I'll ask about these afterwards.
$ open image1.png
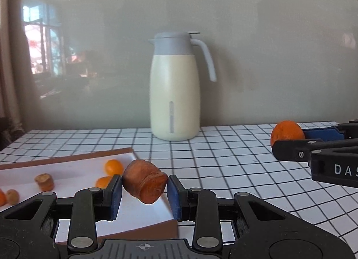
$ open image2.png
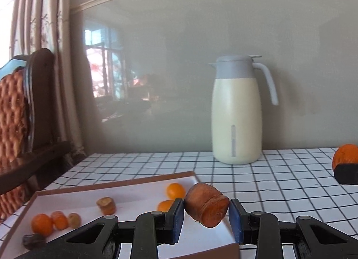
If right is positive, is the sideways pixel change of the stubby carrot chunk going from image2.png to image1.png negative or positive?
negative

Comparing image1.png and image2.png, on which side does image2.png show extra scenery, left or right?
left

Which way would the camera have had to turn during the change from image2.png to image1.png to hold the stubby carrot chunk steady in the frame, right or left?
left

